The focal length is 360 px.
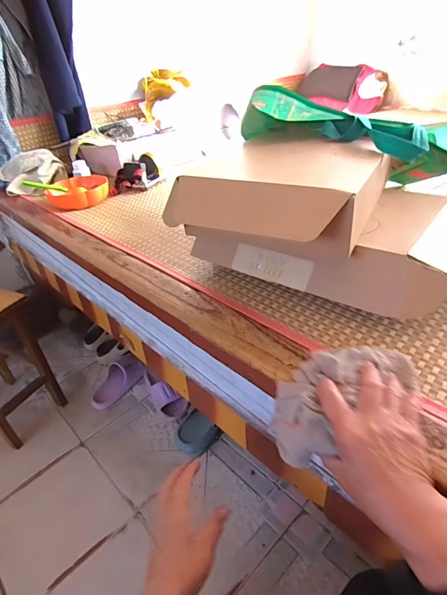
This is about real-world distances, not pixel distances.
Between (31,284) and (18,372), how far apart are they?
338mm

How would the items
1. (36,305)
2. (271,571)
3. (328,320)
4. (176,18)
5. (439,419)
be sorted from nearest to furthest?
(439,419) < (328,320) < (271,571) < (36,305) < (176,18)

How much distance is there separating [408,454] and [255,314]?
0.278 m

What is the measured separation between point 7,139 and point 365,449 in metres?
1.370

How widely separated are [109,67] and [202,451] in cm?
193.2

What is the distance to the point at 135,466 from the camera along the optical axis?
1022 millimetres

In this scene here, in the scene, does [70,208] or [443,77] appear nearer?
[70,208]

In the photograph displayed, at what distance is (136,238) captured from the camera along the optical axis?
0.820 metres

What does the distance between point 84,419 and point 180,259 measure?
0.746 meters

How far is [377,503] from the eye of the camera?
308 mm

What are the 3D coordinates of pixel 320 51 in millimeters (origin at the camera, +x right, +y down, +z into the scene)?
(522, -1323, 1953)

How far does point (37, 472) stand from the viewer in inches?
40.73

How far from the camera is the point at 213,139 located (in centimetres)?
144.8

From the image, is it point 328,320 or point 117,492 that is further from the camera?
point 117,492

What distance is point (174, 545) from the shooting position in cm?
36.3

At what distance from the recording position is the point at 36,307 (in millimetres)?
1426

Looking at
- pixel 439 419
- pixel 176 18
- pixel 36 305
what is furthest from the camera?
pixel 176 18

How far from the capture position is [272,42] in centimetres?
201.2

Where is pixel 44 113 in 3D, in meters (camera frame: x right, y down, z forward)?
(-0.619, -0.637, 1.261)

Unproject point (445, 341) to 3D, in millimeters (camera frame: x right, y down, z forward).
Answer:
(284, 56, 467)

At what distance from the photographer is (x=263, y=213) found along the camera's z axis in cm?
46.9

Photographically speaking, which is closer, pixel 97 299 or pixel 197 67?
pixel 97 299

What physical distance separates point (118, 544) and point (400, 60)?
2.299 meters
